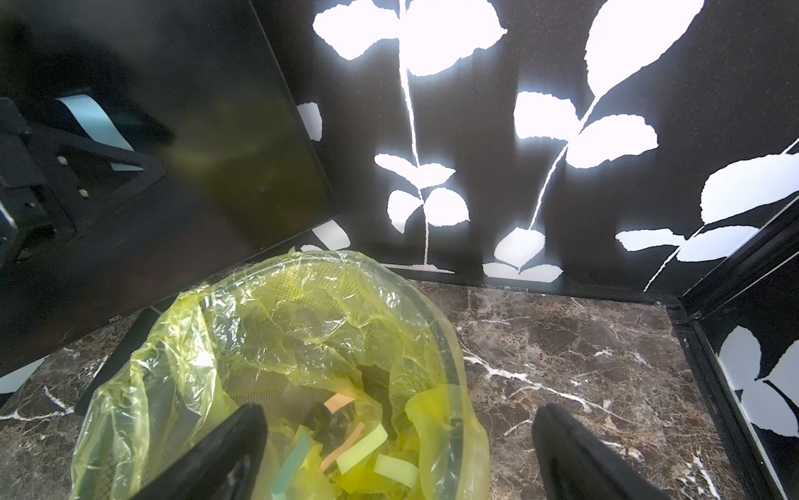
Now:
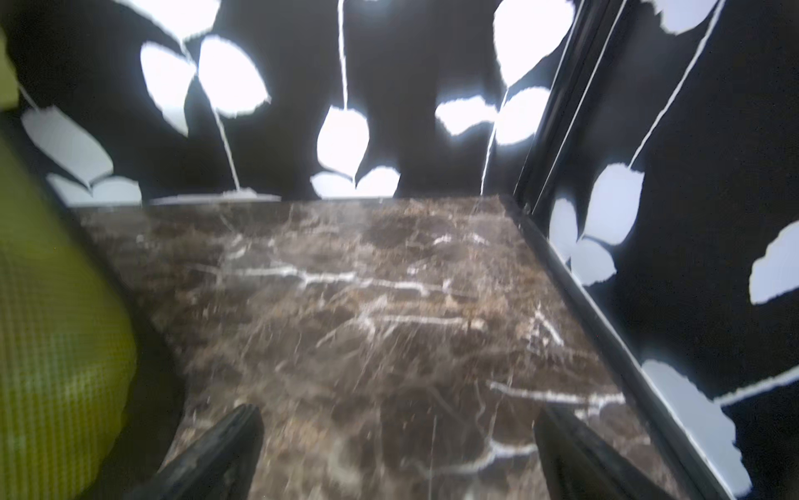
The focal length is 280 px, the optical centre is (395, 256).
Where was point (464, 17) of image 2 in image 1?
[670, 179]
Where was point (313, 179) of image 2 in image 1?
[485, 265]
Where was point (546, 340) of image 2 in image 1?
[701, 489]
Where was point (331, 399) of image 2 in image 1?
[519, 482]
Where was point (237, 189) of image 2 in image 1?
[424, 264]
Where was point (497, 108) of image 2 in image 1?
[686, 237]
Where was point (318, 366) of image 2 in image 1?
[507, 452]
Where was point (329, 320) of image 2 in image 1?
[511, 415]
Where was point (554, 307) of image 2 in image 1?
[715, 458]
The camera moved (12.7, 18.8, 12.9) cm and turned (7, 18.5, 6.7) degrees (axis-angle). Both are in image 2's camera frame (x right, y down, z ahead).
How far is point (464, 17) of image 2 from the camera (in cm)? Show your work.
Match in image 1: (670, 179)
Lens distortion: small, but non-square pixels can throw off triangulation
Depth: about 33.0 cm
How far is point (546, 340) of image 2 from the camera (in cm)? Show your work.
Match in image 1: (701, 489)
Lens distortion: small, but non-square pixels can throw off triangulation
Depth: about 27.3 cm
